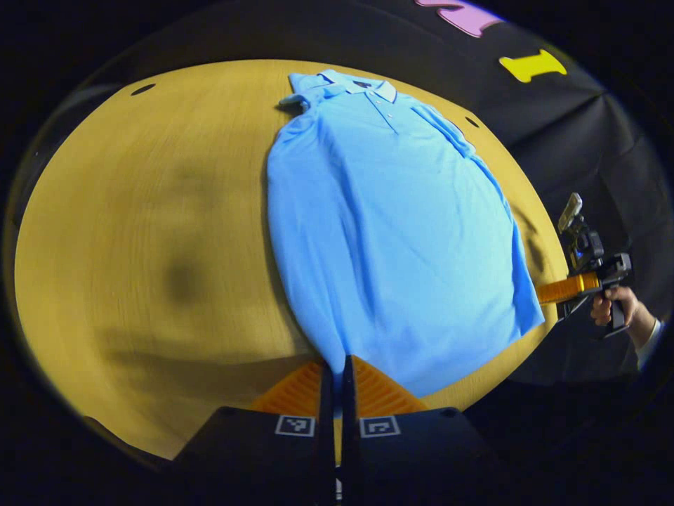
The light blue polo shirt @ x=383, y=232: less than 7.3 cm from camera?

No.

